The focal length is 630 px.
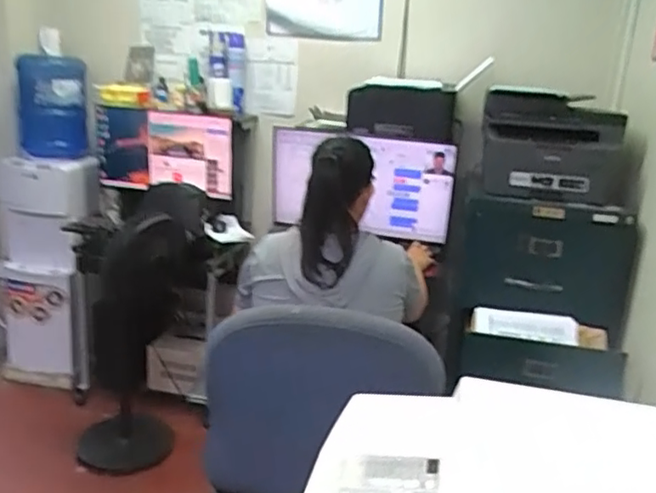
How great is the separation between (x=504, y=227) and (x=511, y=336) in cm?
30.1

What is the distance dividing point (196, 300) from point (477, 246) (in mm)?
1080

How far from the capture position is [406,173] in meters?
1.92

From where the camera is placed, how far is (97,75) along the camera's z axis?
92.32 inches

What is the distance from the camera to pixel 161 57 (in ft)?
7.08

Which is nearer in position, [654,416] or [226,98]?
[654,416]

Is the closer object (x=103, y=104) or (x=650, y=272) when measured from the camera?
(x=650, y=272)

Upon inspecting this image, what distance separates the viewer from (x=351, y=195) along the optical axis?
4.839 ft

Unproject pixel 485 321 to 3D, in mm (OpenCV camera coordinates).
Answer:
(443, 211, 1767)

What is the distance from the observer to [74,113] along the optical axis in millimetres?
2262

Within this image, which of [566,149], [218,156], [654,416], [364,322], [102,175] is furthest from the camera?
[102,175]

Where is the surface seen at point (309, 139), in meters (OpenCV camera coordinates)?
(-0.058, -0.340, 2.008)

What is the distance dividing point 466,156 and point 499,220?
50.6 centimetres

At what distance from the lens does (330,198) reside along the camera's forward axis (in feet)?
4.74

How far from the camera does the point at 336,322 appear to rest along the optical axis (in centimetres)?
115.1

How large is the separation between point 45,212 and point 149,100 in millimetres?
578

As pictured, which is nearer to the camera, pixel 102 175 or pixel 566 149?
pixel 566 149

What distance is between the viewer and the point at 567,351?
1.68 meters

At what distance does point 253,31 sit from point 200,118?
34.6 centimetres

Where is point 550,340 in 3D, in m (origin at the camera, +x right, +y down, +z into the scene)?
(0.596, 0.252, 1.689)

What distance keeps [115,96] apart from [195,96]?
0.29 metres

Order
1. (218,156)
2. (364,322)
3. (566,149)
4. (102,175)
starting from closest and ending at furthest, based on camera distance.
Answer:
(364,322), (566,149), (218,156), (102,175)

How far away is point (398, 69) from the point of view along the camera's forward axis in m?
2.06
